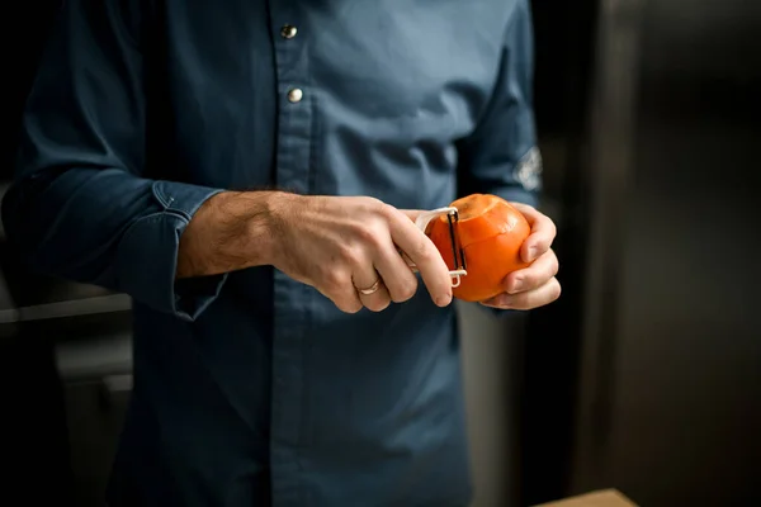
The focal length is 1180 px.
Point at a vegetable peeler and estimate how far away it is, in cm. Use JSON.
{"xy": [452, 235], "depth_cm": 89.4}
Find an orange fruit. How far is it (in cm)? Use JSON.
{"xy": [482, 243], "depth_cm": 89.3}
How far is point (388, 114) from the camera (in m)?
1.002
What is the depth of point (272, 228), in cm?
87.6
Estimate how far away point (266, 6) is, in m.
0.974
